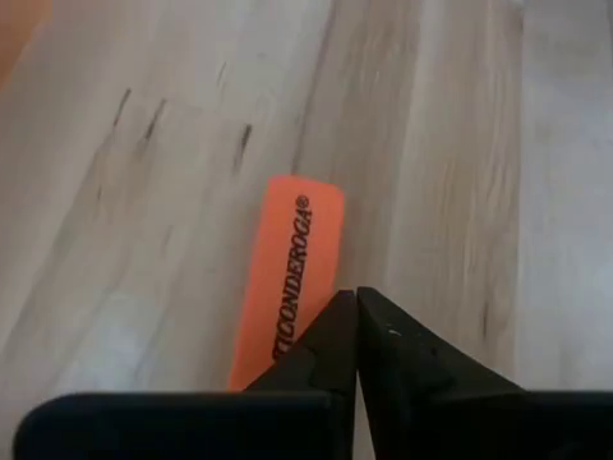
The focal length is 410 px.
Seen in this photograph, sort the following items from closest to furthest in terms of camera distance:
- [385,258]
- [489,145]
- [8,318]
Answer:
1. [8,318]
2. [385,258]
3. [489,145]

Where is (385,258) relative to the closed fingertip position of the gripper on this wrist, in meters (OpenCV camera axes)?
(0.010, -0.011, 0.014)

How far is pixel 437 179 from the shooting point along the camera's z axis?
13.8 centimetres

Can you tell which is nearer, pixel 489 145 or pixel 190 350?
pixel 190 350

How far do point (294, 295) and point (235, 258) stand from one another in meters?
0.021

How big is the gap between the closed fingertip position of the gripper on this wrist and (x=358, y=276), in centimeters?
1.1

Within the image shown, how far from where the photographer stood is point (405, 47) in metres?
0.156

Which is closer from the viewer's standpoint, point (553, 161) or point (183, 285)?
point (183, 285)

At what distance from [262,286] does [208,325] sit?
17 millimetres

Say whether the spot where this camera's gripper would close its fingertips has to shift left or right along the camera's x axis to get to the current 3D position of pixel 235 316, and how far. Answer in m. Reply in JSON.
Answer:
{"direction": "left", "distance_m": 0.032}

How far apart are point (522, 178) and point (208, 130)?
0.109m

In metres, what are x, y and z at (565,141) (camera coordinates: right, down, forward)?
(0.100, -0.034, 0.156)

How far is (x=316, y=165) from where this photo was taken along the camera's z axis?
12.8 cm

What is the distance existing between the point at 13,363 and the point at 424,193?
0.394 feet

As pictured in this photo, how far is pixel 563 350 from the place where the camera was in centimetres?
12.5

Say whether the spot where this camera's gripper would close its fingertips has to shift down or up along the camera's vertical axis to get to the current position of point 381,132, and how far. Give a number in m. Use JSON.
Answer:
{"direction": "up", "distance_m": 0.053}

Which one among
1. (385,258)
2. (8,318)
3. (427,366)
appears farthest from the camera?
(385,258)

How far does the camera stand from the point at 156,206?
4.48 inches

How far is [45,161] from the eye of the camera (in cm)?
11.1

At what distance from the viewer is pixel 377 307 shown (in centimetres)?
9.1

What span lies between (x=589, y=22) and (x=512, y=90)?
2.68 inches

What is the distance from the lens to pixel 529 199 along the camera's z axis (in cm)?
14.3

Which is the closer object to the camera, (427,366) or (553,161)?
(427,366)

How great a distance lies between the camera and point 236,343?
104mm

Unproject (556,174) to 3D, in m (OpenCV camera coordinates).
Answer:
(0.092, -0.021, 0.149)

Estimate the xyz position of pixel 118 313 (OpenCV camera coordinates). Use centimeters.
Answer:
(-4.6, 2.0, 10.2)
